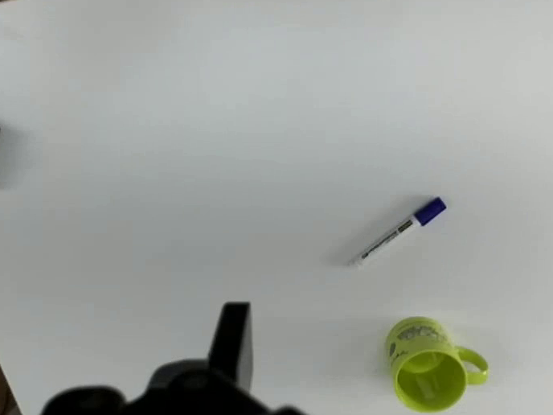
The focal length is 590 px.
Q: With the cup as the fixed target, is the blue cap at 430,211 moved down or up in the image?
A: down
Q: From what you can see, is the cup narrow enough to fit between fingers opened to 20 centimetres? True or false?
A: true
